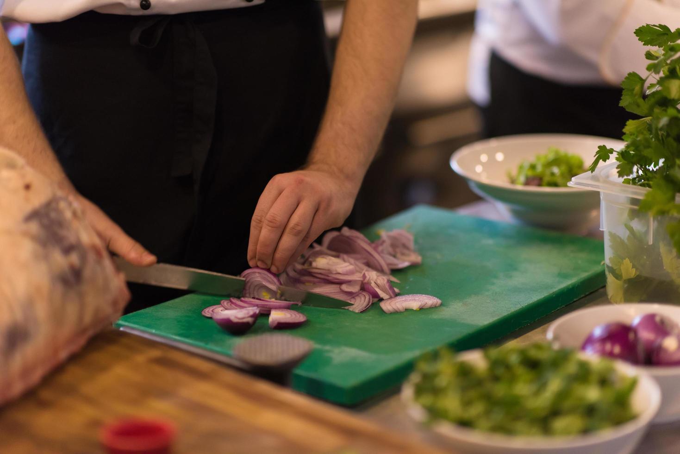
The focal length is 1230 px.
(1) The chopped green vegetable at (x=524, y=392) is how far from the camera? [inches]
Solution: 37.5 inches
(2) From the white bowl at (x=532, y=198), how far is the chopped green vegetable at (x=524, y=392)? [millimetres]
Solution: 542 millimetres
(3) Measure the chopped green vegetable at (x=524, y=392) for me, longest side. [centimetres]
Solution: 16.8 centimetres
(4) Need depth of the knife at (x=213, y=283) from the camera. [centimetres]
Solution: 128.2 centimetres
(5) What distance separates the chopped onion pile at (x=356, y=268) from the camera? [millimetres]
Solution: 1314 millimetres
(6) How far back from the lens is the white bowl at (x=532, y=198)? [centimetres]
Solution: 146.2 centimetres
